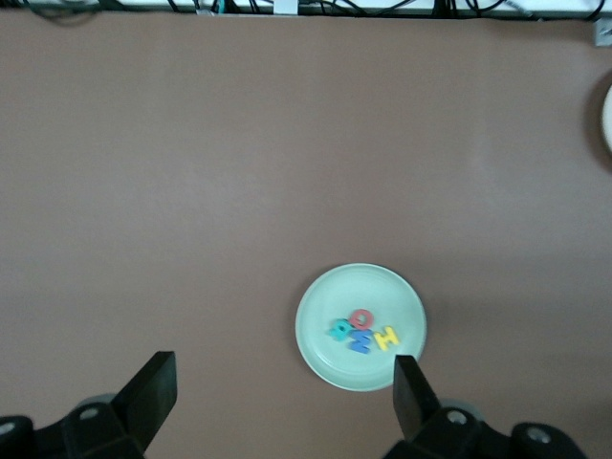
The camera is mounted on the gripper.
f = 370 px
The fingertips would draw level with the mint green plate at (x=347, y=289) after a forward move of 42.4 centimeters.
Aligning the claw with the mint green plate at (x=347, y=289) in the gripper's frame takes 7.1 centimeters right and 6.4 centimeters down.
